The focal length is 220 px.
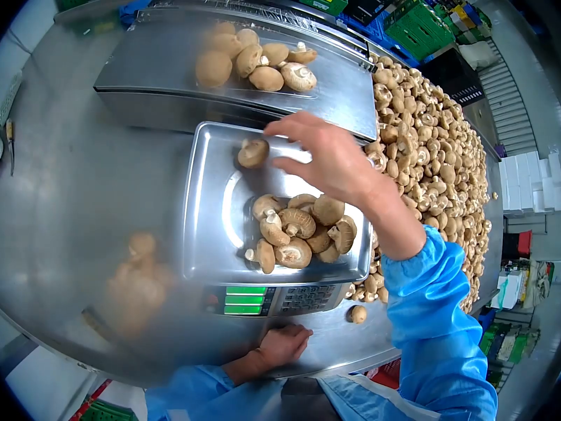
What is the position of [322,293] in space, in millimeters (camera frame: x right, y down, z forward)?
(85, 168, 410)

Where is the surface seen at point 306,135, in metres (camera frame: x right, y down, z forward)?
(0.026, -0.079, 0.216)

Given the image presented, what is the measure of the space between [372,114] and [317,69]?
13.0cm

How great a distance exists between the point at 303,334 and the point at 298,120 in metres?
0.408

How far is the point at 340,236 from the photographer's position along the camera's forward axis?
1.015ft

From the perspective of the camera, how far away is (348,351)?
515 millimetres

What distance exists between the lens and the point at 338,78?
0.326 metres

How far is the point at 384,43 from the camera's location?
5.032 feet

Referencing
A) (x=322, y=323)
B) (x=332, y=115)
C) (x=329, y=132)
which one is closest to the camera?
(x=329, y=132)

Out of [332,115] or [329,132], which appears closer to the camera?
[329,132]

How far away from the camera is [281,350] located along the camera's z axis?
0.366m

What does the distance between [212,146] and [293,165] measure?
5.43 inches

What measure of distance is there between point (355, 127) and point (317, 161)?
166 mm

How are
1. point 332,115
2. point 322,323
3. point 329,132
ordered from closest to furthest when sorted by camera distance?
point 329,132, point 332,115, point 322,323

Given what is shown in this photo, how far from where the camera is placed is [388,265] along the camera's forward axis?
0.248 m

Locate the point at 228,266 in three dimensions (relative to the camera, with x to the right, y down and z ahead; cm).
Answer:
(-8.0, 8.6, 31.7)

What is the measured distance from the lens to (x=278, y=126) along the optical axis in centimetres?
24.1

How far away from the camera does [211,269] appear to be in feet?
1.029

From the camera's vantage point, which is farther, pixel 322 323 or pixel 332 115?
pixel 322 323

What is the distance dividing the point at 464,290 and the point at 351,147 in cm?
24.8

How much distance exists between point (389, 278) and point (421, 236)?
2.60 inches

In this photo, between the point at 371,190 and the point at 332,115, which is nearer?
the point at 371,190

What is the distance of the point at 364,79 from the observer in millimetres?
344
